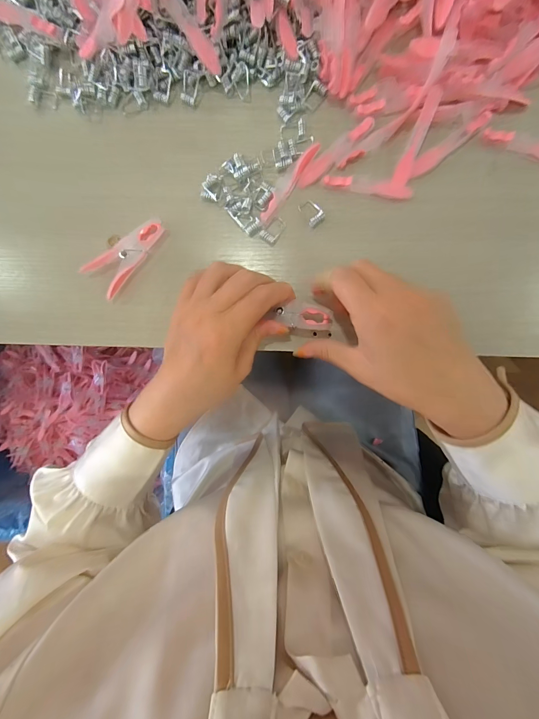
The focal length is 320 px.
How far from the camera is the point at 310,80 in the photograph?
0.910ft

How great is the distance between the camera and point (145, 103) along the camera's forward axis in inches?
11.20

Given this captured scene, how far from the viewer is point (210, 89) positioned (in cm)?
28.4

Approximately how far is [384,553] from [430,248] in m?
0.254

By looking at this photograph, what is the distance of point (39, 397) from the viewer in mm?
755

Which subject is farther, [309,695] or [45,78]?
[45,78]

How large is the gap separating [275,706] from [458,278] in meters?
0.319

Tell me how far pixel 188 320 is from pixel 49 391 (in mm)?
694

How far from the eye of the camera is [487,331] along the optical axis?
0.291 metres

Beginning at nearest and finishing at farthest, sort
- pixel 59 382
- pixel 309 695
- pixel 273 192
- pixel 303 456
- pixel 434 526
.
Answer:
pixel 309 695, pixel 434 526, pixel 273 192, pixel 303 456, pixel 59 382

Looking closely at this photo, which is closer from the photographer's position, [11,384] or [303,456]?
[303,456]

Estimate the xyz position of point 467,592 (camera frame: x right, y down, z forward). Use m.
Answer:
(0.125, 0.148, 0.202)

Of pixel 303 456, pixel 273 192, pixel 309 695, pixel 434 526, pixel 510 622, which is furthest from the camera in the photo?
pixel 303 456

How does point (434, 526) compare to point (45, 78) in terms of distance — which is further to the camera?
point (45, 78)

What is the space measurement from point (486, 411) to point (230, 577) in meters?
0.197

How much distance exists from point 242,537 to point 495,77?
1.328 ft

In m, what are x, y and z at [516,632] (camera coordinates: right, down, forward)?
(0.142, 0.157, 0.183)

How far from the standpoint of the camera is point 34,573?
0.236 meters

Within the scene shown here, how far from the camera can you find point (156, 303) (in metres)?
0.293

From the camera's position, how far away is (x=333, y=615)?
7.29 inches

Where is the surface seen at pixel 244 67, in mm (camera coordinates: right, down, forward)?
(-21, -249, 272)

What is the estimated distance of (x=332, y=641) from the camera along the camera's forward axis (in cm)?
17.4

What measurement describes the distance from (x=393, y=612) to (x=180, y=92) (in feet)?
1.366
